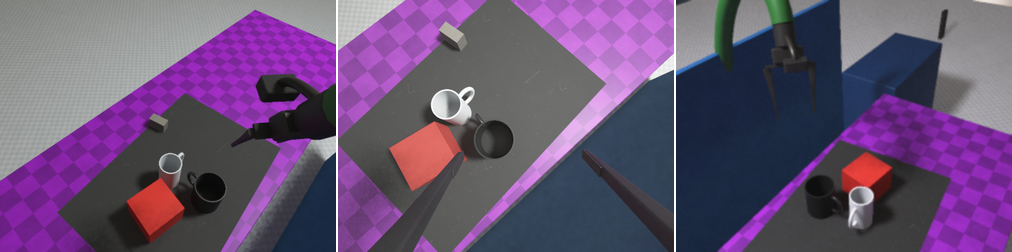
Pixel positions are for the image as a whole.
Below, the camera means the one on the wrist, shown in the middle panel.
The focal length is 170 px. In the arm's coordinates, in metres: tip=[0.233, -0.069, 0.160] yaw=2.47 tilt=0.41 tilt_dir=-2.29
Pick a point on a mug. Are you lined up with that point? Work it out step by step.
Mug: at (493, 138)
Going straight down, the gripper lands at: (511, 148)
Error right in the picture ≈ -0.043 m
Error up in the picture ≈ 0.026 m
Picture right, in the arm's axes = (cos(yaw), sin(yaw)) = (cos(2.47), sin(2.47)) = (-0.783, 0.622)
Picture up, in the arm's axes = (-sin(yaw), cos(yaw)) = (-0.622, -0.783)
Move = error right · picture right + error up · picture up = -0.043 · (-0.783, 0.622) + 0.026 · (-0.622, -0.783) = (0.017, -0.047) m
Goal = tip + move = (0.233, -0.069) + (0.017, -0.047) = (0.250, -0.116) m
Length of the move = √(0.017² + (-0.047)²) = 0.050 m
Lined up (within 0.02 m)? 0.050 ≥ 0.02, so no
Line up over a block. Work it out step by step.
Block: at (453, 36)
Going straight down, the gripper lands at: (511, 148)
Error right in the picture ≈ -0.145 m
Error up in the picture ≈ 0.295 m
Picture right, in the arm's axes = (cos(yaw), sin(yaw)) = (cos(2.47), sin(2.47)) = (-0.783, 0.622)
Picture up, in the arm's axes = (-sin(yaw), cos(yaw)) = (-0.622, -0.783)
Move = error right · picture right + error up · picture up = -0.145 · (-0.783, 0.622) + 0.295 · (-0.622, -0.783) = (-0.070, -0.321) m
Goal = tip + move = (0.233, -0.069) + (-0.070, -0.321) = (0.163, -0.390) m
Length of the move = √((-0.070)² + (-0.321)²) = 0.329 m
Lined up already (within 0.02 m)? 0.329 ≥ 0.02, so no
